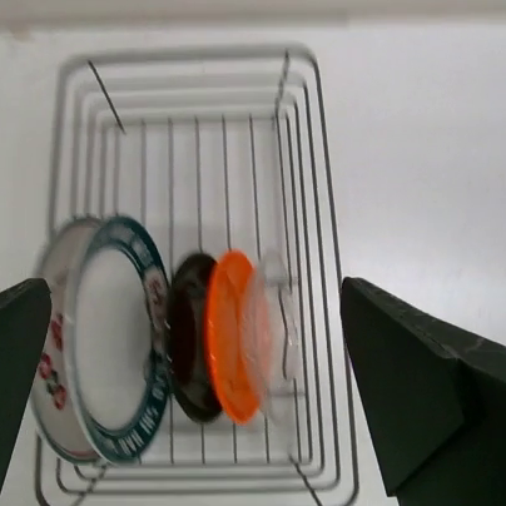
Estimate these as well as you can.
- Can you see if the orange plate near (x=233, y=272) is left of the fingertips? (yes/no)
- No.
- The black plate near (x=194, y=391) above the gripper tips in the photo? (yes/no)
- No.
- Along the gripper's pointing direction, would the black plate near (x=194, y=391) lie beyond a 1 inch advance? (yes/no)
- Yes.
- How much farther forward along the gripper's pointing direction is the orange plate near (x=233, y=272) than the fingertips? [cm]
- 16.4 centimetres.
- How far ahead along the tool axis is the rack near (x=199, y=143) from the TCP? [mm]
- 360 millimetres.
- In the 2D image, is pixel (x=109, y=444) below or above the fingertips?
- Below.
